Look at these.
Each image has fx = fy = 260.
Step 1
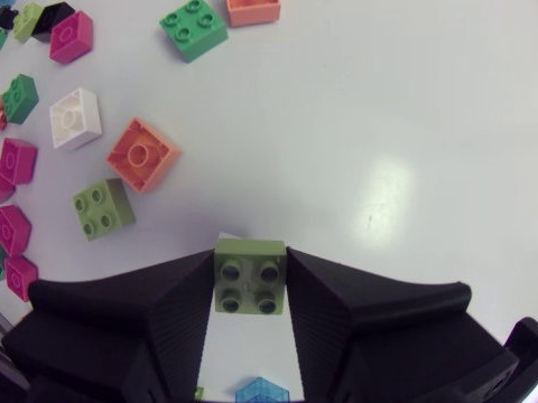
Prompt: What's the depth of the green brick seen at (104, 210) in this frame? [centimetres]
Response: approx. 13.0 centimetres

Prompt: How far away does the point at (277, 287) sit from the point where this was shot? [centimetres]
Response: approx. 10.1 centimetres

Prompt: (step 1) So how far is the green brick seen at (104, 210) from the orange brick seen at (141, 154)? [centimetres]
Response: approx. 4.2 centimetres

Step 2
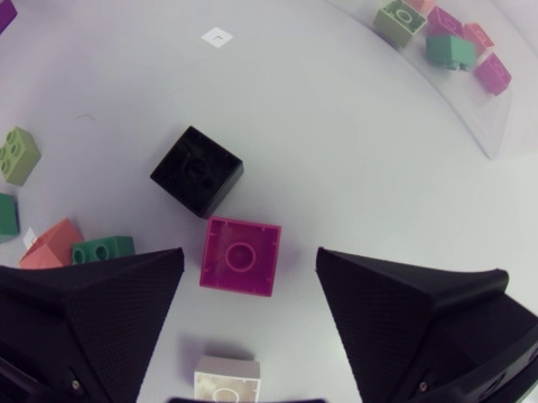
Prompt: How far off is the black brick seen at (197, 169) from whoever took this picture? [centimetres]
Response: approx. 11.3 centimetres

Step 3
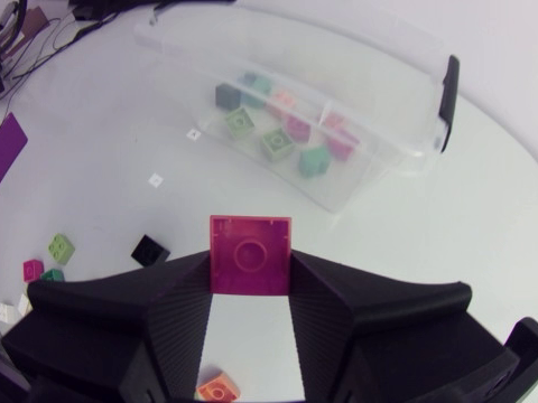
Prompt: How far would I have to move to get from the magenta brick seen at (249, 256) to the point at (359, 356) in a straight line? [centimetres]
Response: approx. 6.5 centimetres

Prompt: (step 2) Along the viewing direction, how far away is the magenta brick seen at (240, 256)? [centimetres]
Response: approx. 11.0 centimetres

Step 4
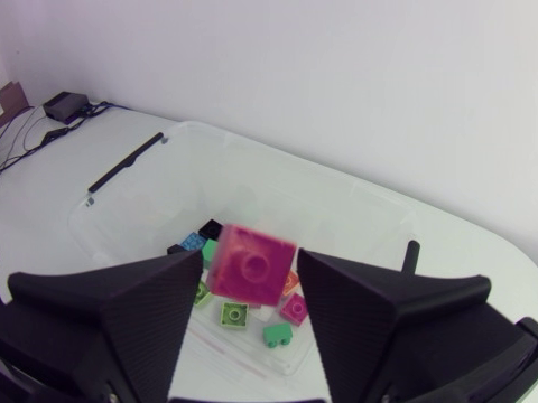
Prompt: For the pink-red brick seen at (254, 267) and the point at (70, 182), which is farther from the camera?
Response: the point at (70, 182)

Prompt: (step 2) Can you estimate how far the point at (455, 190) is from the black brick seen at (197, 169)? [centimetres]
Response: approx. 16.4 centimetres

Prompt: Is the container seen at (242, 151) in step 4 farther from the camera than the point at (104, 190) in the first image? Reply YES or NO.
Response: YES

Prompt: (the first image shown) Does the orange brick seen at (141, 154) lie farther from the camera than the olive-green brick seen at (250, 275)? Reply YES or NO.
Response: YES

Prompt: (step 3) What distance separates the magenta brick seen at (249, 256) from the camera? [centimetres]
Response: approx. 9.8 centimetres

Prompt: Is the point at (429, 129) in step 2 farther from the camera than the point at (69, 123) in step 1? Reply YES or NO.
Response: YES

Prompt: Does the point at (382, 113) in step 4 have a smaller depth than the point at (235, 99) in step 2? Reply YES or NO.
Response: NO

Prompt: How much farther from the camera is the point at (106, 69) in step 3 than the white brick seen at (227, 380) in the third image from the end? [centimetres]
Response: 32.0 centimetres

